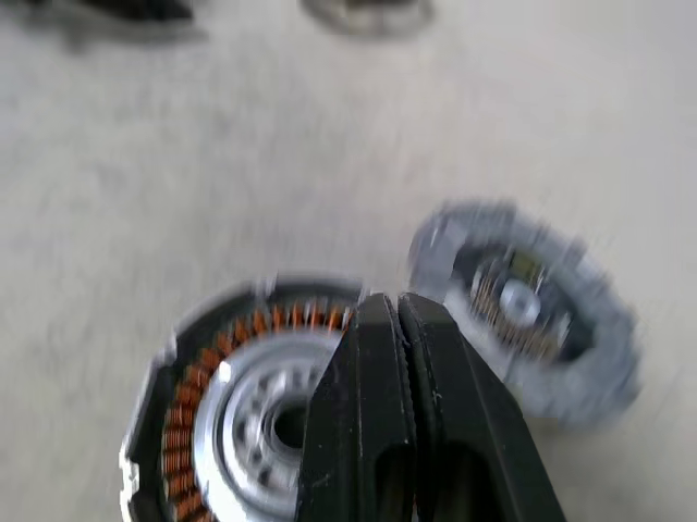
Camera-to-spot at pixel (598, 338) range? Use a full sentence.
By my estimate, the spot at pixel (598, 338) is 0.157 metres from the camera.
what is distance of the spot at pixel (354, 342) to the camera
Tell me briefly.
The spot at pixel (354, 342) sits 0.074 metres from the camera.
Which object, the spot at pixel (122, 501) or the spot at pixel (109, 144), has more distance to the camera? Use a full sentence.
Measured from the camera, the farther of the spot at pixel (122, 501) and the spot at pixel (109, 144) is the spot at pixel (109, 144).
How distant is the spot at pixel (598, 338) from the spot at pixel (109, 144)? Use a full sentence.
A straight line from the spot at pixel (109, 144) to the spot at pixel (598, 338) would be 0.224 metres long.
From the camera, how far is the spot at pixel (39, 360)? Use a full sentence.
The depth at the spot at pixel (39, 360) is 0.147 metres.
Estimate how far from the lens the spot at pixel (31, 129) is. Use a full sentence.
From where the picture was taken, the spot at pixel (31, 129) is about 0.203 metres away.
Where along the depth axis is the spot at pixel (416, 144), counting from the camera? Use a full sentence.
Measured from the camera, the spot at pixel (416, 144) is 0.215 metres away.
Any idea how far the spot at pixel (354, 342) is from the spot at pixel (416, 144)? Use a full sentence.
The spot at pixel (416, 144) lies at a distance from the spot at pixel (354, 342) of about 0.163 metres.
